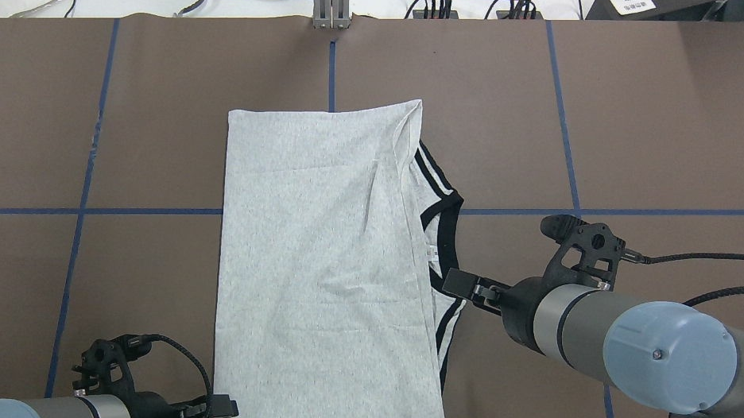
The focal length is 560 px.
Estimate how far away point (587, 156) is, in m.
0.937
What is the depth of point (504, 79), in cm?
99.2
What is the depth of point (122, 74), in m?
0.984
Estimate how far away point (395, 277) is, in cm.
85.6
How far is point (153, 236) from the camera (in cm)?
88.4
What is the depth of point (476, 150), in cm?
94.3
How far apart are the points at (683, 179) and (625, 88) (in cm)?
19.4
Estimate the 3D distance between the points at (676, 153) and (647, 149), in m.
0.048
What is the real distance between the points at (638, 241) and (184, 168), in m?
0.746
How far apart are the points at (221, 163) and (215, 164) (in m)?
0.011
